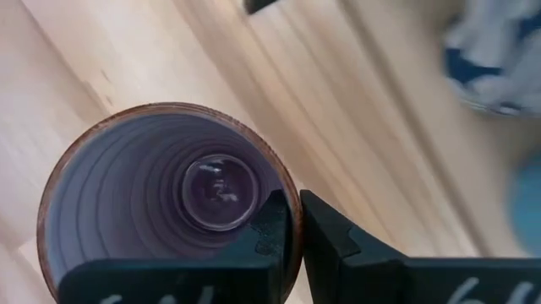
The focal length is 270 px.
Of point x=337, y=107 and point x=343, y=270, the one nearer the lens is point x=343, y=270.
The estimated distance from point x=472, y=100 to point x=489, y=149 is 2.9 centimeters.
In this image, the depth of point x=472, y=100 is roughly 14.4 centimeters.
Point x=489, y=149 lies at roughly 14.9 centimeters from the camera.
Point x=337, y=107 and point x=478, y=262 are 26.4 centimeters apart.
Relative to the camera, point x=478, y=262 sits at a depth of 3.5 centimeters.
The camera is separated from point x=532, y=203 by 14.6 centimeters.
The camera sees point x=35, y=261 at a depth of 24.8 centimeters.
